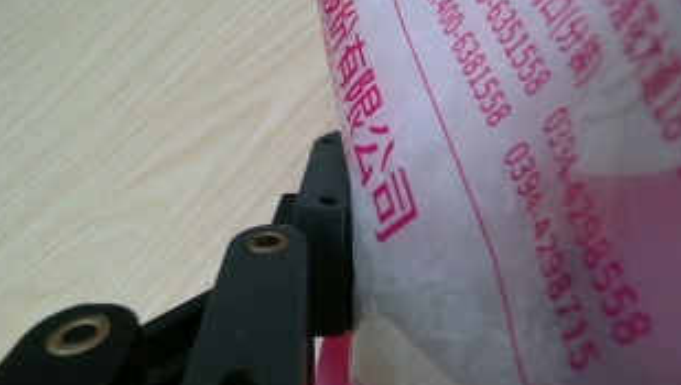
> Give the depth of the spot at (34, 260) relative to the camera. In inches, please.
8.0 inches
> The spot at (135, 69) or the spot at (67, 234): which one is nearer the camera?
The spot at (67, 234)
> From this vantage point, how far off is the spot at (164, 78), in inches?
9.2 inches
